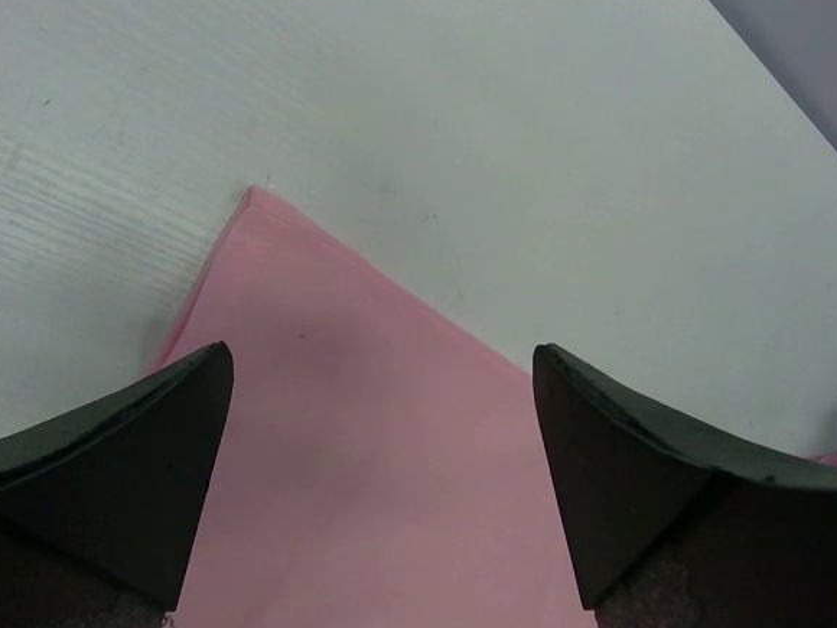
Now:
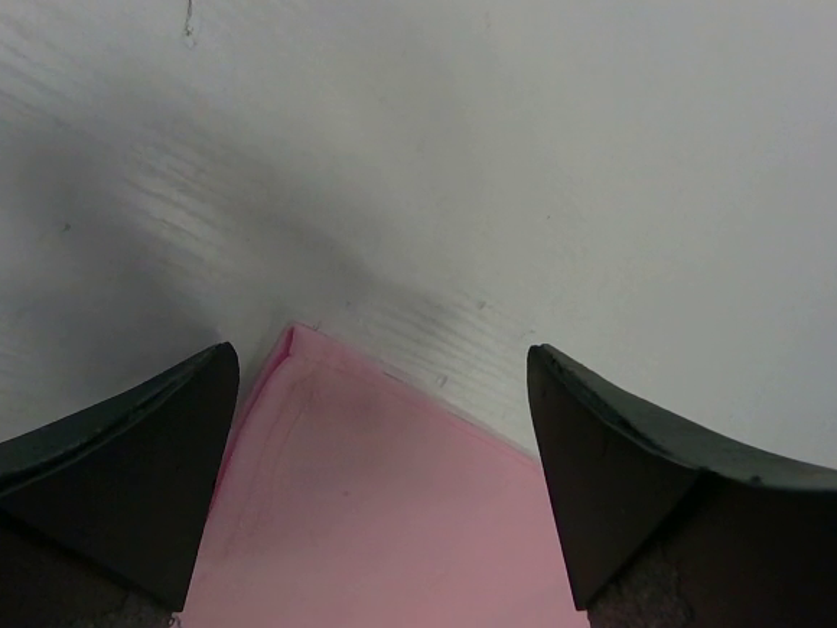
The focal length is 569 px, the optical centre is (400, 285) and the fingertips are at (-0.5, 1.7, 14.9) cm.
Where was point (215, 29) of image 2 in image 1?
out of view
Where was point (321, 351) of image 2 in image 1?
[278, 215]
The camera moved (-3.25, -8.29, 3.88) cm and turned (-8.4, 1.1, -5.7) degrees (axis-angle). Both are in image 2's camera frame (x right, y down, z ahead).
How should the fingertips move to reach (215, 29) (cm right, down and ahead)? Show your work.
In image 1: out of view, so can't triangulate
Depth by eye ≈ 13.8 cm
Right of the camera = (x - centre x) · depth / focal length = (215 - 400) · 13.8 / 569 = -4.5 cm
Down from the camera = (y - centre y) · depth / focal length = (29 - 285) · 13.8 / 569 = -6.2 cm
From the fingertips = (right, down, depth) - fingertips = (-4.5, -6.2, 13.8) - (-0.5, 1.7, 14.9) = (-4.0, -7.9, -1.1) cm
Would closing now pinch that exact spot? no
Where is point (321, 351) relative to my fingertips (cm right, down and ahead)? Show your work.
In image 1: (278, 215)
Lens distortion: small
With the camera's turn undone = (278, 215) rotated by (8.4, -1.1, 5.7) degrees = (275, 115)
Shift in y = 115 - 351 = -236 px
Pixels from centre = 115 - 285 = -170 px
Depth = (focal length · move down - pixels from centre · move ahead) / shift = (569 · (-8.29) - (-170) · 3.88) / (-236) = (-4717.01 - (-659.6)) / (-236) = -4057.41 / (-236) = 17.2 cm
Right of the camera = (x - centre x) · depth / focal length = (321 - 400) · 17.2 / 569 = -2.4 cm
Down from the camera = (y - centre y) · depth / focal length = (351 - 285) · 17.2 / 569 = 2.0 cm
From the fingertips = (right, down, depth) - fingertips = (-2.4, 2.0, 17.2) - (-0.5, 1.7, 14.9) = (-1.9, 0.3, 2.3) cm
Would closing now pinch that exact spot? no
